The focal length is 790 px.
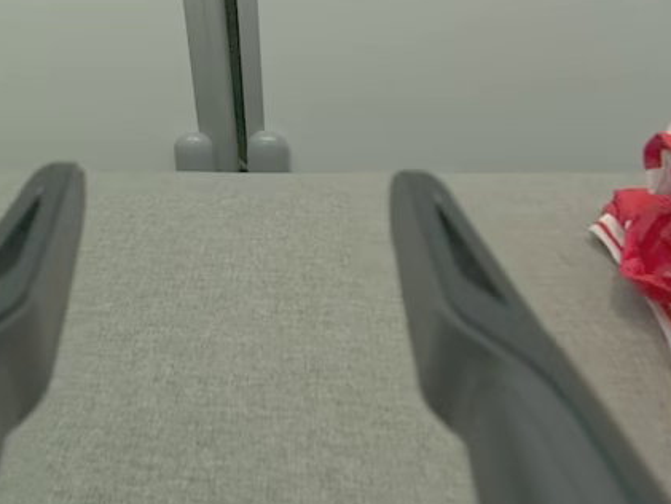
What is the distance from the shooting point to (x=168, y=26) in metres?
0.67

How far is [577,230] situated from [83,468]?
0.821 ft

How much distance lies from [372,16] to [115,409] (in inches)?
18.37

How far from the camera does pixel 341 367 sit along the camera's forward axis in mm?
305

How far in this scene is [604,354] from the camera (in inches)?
12.37

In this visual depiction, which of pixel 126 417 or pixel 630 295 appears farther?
pixel 630 295

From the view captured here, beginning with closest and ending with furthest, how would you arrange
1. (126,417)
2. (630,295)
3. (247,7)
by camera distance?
(126,417) → (630,295) → (247,7)

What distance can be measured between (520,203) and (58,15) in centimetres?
46.2

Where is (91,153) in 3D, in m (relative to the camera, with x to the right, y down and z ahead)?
(-0.238, -0.096, 0.741)

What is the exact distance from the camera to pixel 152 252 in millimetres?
370

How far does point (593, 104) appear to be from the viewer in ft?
2.29

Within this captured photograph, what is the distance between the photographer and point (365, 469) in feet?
0.88

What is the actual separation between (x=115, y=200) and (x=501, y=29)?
389 mm

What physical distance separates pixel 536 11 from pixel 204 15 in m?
0.28

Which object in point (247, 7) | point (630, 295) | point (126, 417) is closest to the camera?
point (126, 417)

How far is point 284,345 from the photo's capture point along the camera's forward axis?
0.32m

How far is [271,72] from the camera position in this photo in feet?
2.27

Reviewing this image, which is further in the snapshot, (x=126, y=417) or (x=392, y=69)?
(x=392, y=69)

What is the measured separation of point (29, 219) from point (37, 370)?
1.9 centimetres

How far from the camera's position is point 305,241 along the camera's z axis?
0.38m

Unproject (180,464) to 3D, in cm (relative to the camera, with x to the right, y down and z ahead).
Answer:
(-5.2, 7.0, 26.8)

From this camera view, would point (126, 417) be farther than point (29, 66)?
No

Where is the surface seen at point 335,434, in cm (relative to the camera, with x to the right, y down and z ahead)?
(-0.1, 6.1, 27.9)
